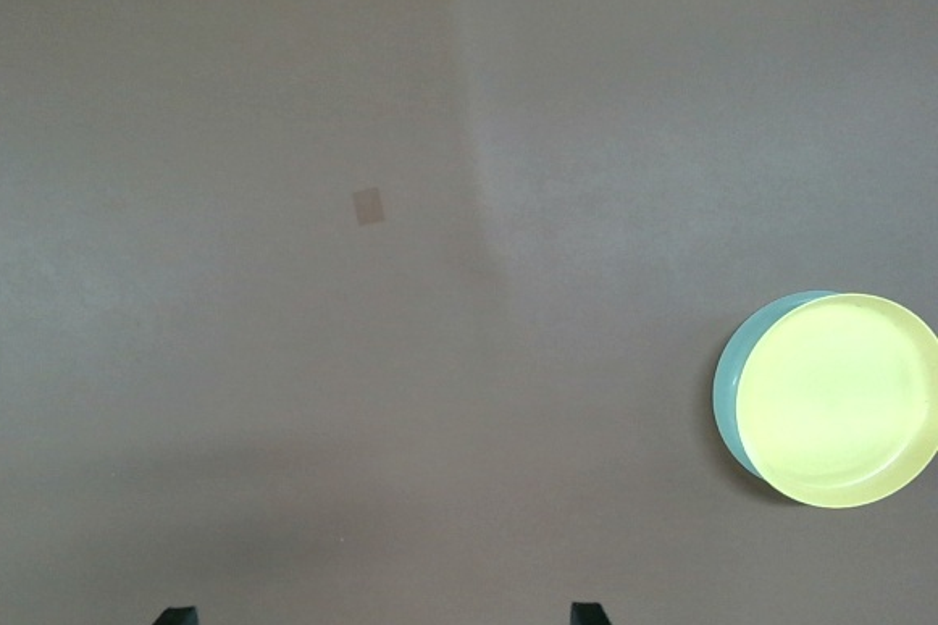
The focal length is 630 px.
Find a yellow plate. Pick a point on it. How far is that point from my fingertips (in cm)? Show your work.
Where the fingertips would meet: pixel (387, 616), depth: about 16.4 cm
Yellow plate: pixel (838, 380), depth: about 54.5 cm
Ahead = object depth - fingertip depth = 54.5 - 16.4 = 38.1 cm
Right of the fingertips: about 37.3 cm
Down from the fingertips: about -6.2 cm
Total distance = sqrt(ahead^2 + right^2 + down^2) = sqrt(38.1^2 + 37.3^2 + (-6.2)^2) = 53.7 cm
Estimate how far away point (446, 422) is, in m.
0.566
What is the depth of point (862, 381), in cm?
54.4
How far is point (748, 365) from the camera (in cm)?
52.1
